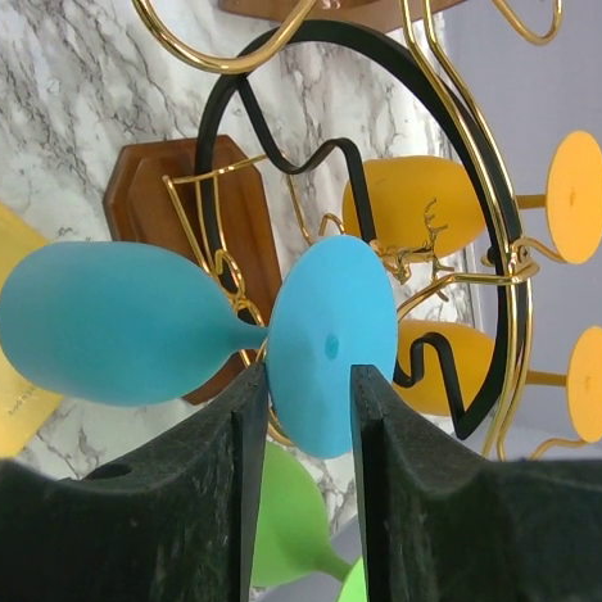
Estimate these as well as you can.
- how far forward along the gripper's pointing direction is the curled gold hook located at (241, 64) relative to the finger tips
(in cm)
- 8.1 cm
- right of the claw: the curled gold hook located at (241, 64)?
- no
